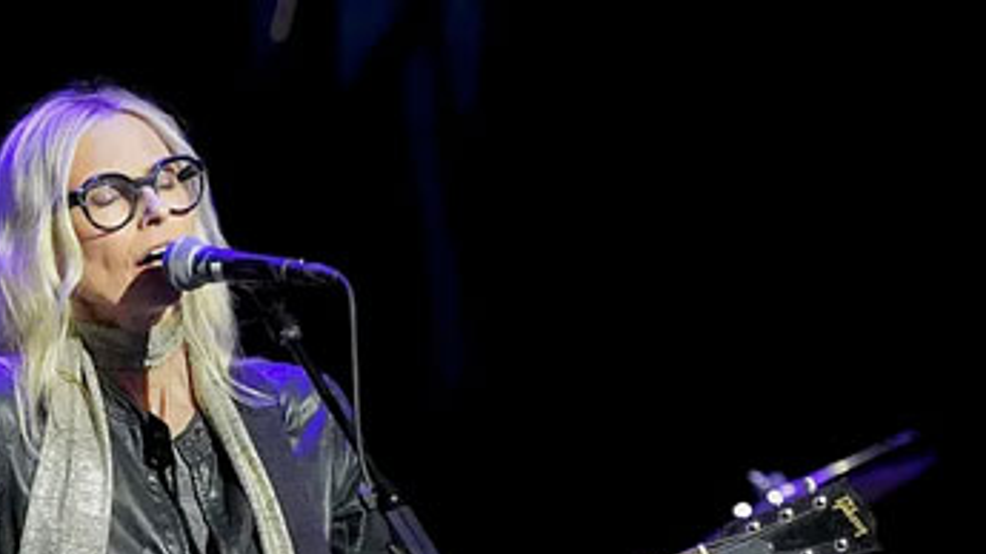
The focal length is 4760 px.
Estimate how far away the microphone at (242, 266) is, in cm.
732.8
